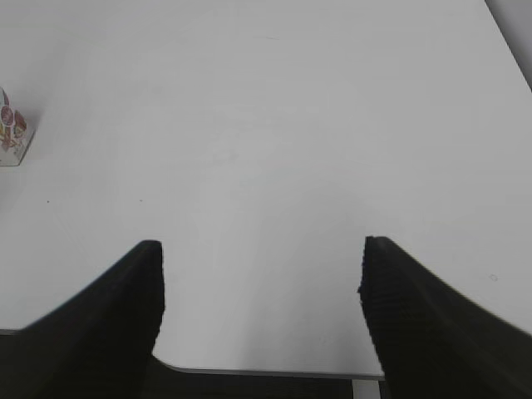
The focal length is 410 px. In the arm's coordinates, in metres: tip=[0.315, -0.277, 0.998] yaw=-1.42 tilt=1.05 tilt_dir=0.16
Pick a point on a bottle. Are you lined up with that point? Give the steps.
Bottle: at (11, 132)
Where the gripper would land if lowered straight down: (266, 396)
Offset right in the picture ≈ -0.244 m
Offset up in the picture ≈ 0.232 m
Picture right, in the arm's axes = (cos(yaw), sin(yaw)) = (cos(-1.42), sin(-1.42)) = (0.150, -0.989)
Picture up, in the arm's axes = (-sin(yaw), cos(yaw)) = (0.989, 0.150)
Move = offset right × picture right + offset up × picture up = -0.244 × (0.150, -0.989) + 0.232 × (0.989, 0.150) = (0.193, 0.276) m
New position = tip + move = (0.315, -0.277) + (0.193, 0.276) = (0.508, -0.001) m
Length of the move = √(0.193² + 0.276²) = 0.337 m
Lined up (within 0.02 m)? 0.337 ≥ 0.02, so no
